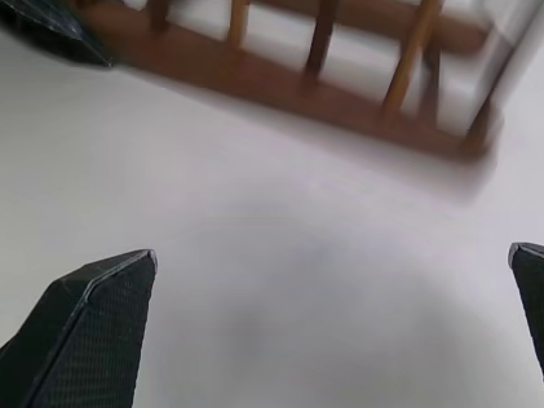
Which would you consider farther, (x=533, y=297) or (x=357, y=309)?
(x=357, y=309)

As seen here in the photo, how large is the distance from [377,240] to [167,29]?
137mm

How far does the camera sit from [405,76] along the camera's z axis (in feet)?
0.703

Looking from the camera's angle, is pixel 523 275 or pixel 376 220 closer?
pixel 523 275

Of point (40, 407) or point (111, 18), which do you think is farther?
point (111, 18)

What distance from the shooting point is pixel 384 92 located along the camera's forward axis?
0.855ft

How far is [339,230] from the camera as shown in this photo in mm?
189

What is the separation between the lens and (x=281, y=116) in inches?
9.20

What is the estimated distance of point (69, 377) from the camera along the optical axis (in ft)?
0.214

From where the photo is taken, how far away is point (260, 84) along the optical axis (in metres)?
0.230

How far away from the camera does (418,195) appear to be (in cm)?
21.0

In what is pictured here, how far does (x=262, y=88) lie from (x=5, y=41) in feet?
0.398

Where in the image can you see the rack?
(303, 66)

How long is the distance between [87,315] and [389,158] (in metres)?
0.176

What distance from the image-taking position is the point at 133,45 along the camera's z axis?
235 mm

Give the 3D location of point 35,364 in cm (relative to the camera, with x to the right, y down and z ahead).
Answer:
(-2.9, 2.0, 6.2)

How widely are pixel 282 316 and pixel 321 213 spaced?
5.0 centimetres

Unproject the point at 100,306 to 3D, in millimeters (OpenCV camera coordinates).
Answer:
(-26, 15, 76)
